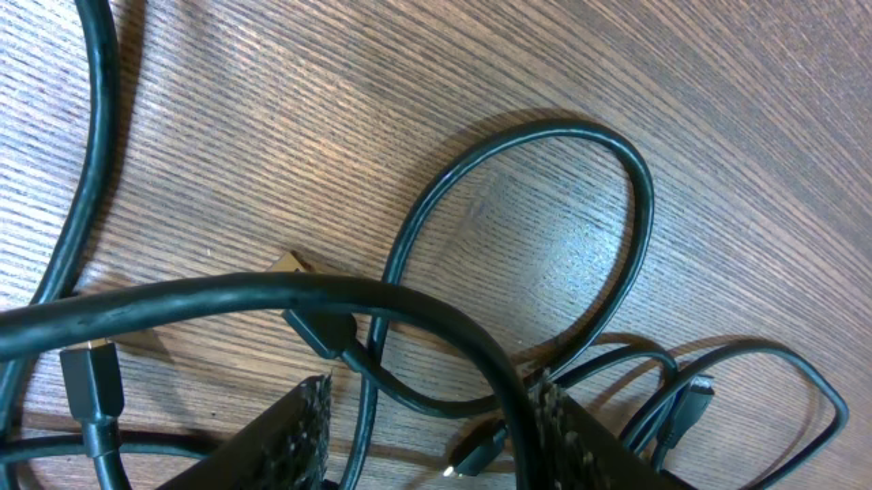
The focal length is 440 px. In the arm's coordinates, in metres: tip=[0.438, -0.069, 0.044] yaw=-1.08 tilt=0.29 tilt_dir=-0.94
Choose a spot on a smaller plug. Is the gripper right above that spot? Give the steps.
Smaller plug: at (477, 451)
Spot straight below the gripper: (388, 287)
Gap right in the picture ≈ 0.036 m
Gap up in the picture ≈ -0.085 m
Picture right, in the arm's axes = (cos(yaw), sin(yaw)) = (cos(-1.08), sin(-1.08)) = (0.471, -0.882)
Picture up, in the arm's axes = (-sin(yaw), cos(yaw)) = (0.882, 0.471)
Move = gap right × picture right + gap up × picture up = 0.036 × (0.471, -0.882) + (-0.085) × (0.882, 0.471) = (-0.058, -0.072) m
Target = tip + move = (0.438, -0.069) + (-0.058, -0.072) = (0.380, -0.141) m
Length of the move = √((-0.058)² + (-0.072)²) = 0.092 m
Lined up (within 0.02 m)? 0.092 ≥ 0.02, so no
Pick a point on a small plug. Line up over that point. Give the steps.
Small plug: at (698, 394)
Spot straight below the gripper: (388, 287)
Gap right in the picture ≈ 0.154 m
Gap up in the picture ≈ -0.083 m
Picture right, in the arm's axes = (cos(yaw), sin(yaw)) = (cos(-1.08), sin(-1.08)) = (0.471, -0.882)
Picture up, in the arm's axes = (-sin(yaw), cos(yaw)) = (0.882, 0.471)
Move = gap right × picture right + gap up × picture up = 0.154 × (0.471, -0.882) + (-0.083) × (0.882, 0.471) = (-0.001, -0.175) m
Target = tip + move = (0.438, -0.069) + (-0.001, -0.175) = (0.437, -0.244) m
Length of the move = √((-0.001)² + (-0.175)²) = 0.175 m
Lined up before the move (within 0.02 m)? 0.175 ≥ 0.02, so no
